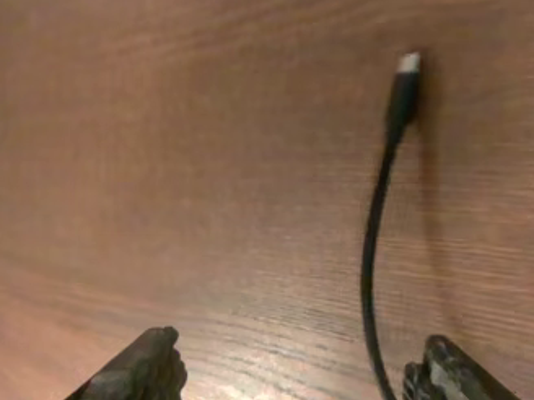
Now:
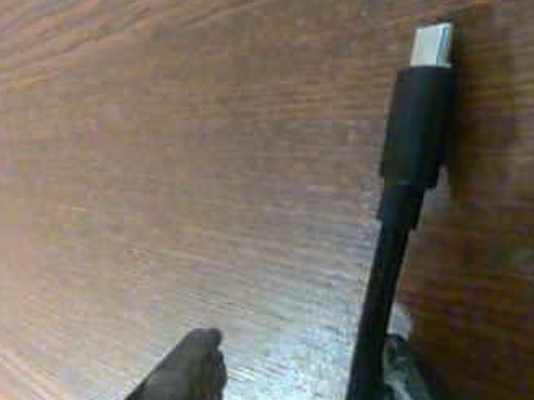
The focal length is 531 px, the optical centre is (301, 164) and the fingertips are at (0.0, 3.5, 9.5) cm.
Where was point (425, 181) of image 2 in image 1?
[409, 127]
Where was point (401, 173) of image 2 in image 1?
[396, 122]
